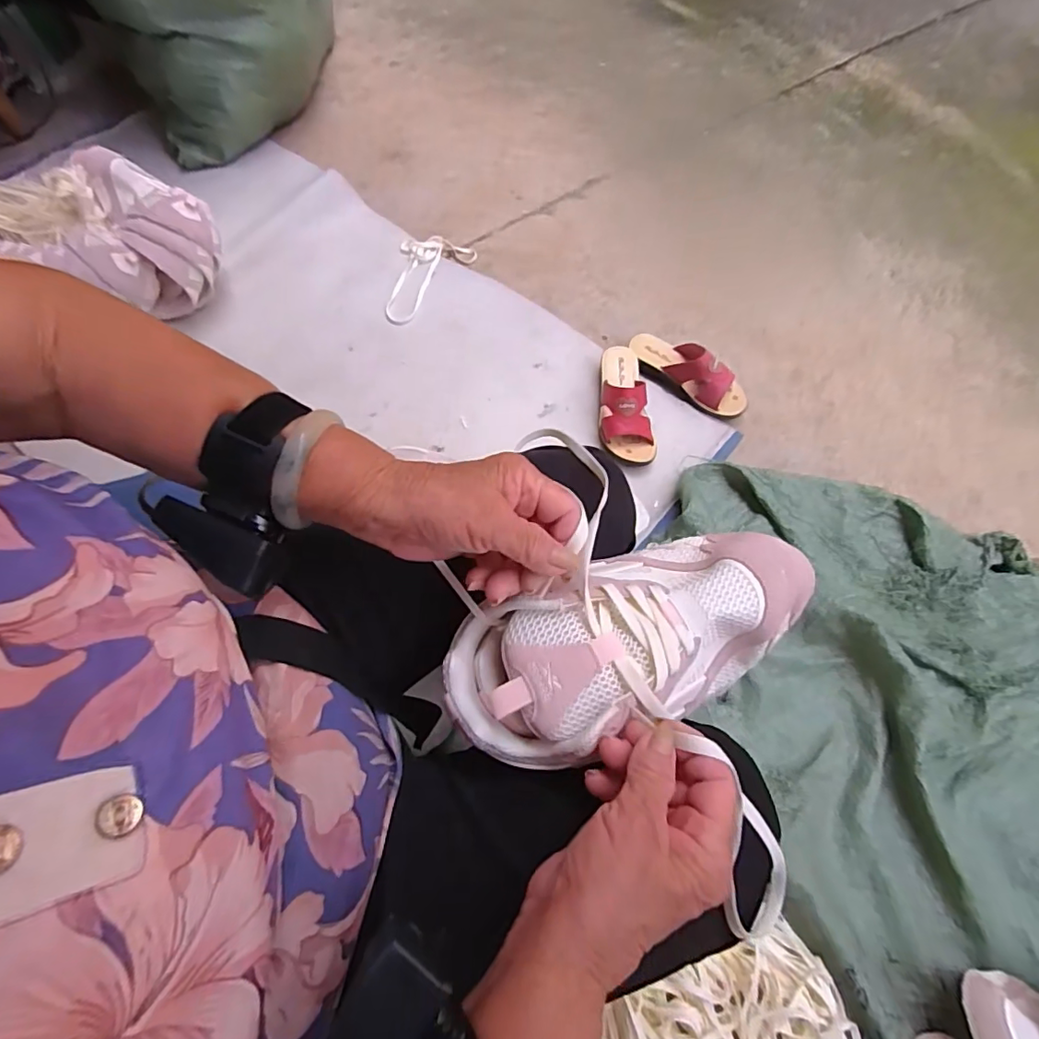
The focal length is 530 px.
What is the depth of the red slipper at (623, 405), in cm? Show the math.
Edge pixels: (612, 346), (632, 464)
Actual size parallel to the image plane ≈ 20.1 cm
Size in the image = √((632 - 612)² + (464 - 346)²) = 120 px
Distance = focal length × actual size / size in the image = 530 × 20.1 / 120 = 88.8 cm
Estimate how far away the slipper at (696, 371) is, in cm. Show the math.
Edge pixels: (638, 334), (743, 412)
Actual size parallel to the image plane ≈ 22.8 cm
Size in the image = √((743 - 638)² + (412 - 334)²) = 131 px
Distance = focal length × actual size / size in the image = 530 × 22.8 / 131 = 92.2 cm
